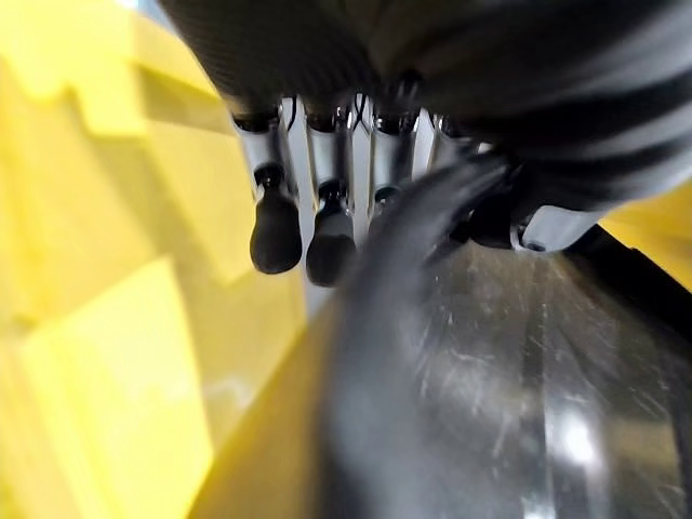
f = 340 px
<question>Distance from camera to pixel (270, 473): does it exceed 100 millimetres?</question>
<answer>Yep</answer>
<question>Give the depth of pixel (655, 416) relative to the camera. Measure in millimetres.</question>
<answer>Close to 142 millimetres.</answer>
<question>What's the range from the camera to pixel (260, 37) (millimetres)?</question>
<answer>Close to 68 millimetres.</answer>
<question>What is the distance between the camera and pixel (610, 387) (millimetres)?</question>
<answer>It's 154 millimetres away.</answer>
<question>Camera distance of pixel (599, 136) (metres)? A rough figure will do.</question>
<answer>Roughly 0.07 metres from the viewpoint.</answer>
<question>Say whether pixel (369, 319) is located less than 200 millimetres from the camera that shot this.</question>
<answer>Yep</answer>
